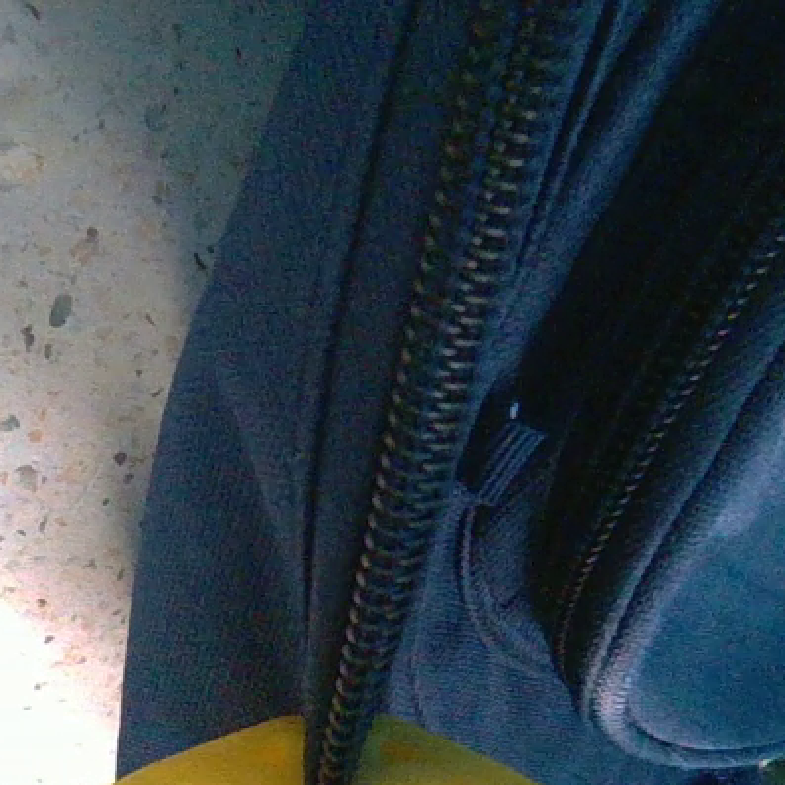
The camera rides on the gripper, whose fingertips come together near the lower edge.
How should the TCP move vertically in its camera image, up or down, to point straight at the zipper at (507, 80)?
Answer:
up
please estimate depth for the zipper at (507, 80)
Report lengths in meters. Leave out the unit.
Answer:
0.057
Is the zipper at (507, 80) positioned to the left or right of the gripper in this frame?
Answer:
right
